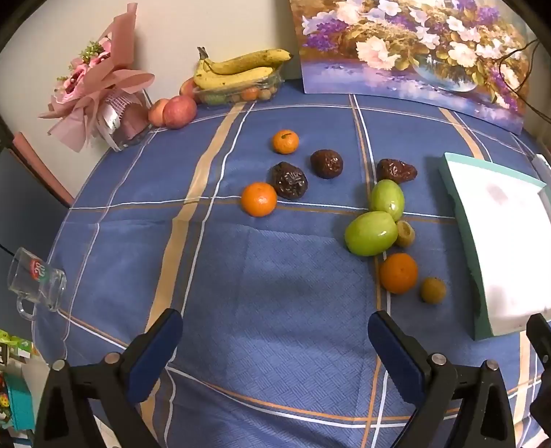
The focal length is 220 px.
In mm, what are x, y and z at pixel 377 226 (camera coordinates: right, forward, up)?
(87, 178, -1)

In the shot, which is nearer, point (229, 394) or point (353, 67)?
point (229, 394)

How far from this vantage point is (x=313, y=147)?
0.292 meters

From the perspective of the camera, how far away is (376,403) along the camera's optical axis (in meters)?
0.124

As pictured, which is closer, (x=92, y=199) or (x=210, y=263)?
(x=210, y=263)

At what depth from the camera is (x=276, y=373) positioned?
0.154 metres

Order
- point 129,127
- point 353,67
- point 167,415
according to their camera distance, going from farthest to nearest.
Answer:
point 129,127, point 353,67, point 167,415

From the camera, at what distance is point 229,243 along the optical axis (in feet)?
0.763

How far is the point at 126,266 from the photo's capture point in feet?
0.789

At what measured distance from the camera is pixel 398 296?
172mm

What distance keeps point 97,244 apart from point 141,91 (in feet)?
1.194

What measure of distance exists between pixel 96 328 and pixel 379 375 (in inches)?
12.94

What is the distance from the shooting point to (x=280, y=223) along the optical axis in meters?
0.236

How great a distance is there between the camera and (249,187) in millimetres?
234

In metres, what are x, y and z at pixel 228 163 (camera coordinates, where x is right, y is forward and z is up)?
(-0.066, 0.302, 0.086)

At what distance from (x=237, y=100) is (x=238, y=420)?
1.692ft

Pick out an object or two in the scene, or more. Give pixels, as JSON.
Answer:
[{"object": "pink bouquet", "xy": [99, 83]}, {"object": "glass mug", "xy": [37, 280]}]

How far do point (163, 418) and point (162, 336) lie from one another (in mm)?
164
